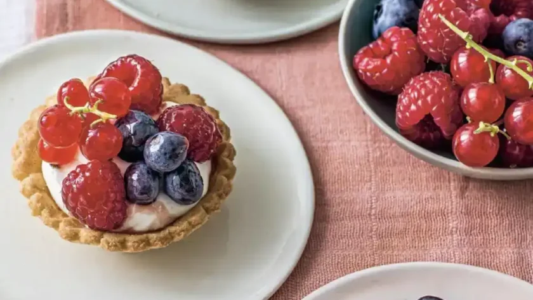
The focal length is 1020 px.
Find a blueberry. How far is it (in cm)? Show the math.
Location: (135, 134)
Edge pixels: (129, 161), (140, 111)
Size in pixels = sqrt((140 - 129)**2 + (161 - 111)**2) = 51 px
True size ~ 1.5 cm
Depth = focal length * true size / size in pixels = 1020 * 1.5 / 51 = 30.0 cm
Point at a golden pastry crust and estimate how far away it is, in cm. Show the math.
Location: (108, 239)
Edge pixels: (21, 189), (230, 184)
Size in pixels = sqrt((230 - 21)**2 + (189 - 184)**2) = 209 px
True size ~ 6.3 cm
Depth = focal length * true size / size in pixels = 1020 * 6.3 / 209 = 30.7 cm
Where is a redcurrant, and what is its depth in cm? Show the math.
Location: (483, 102)
Edge pixels: (460, 96), (504, 107)
Size in pixels = sqrt((504 - 460)**2 + (107 - 96)**2) = 45 px
True size ~ 1.3 cm
Depth = focal length * true size / size in pixels = 1020 * 1.3 / 45 = 29.5 cm
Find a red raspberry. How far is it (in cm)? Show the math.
Location: (429, 109)
Edge pixels: (421, 145), (438, 71)
Size in pixels = sqrt((438 - 421)**2 + (145 - 71)**2) = 76 px
True size ~ 2.3 cm
Depth = focal length * true size / size in pixels = 1020 * 2.3 / 76 = 30.9 cm
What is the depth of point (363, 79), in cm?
33.3
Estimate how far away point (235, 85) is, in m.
0.358
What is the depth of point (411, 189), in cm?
33.9
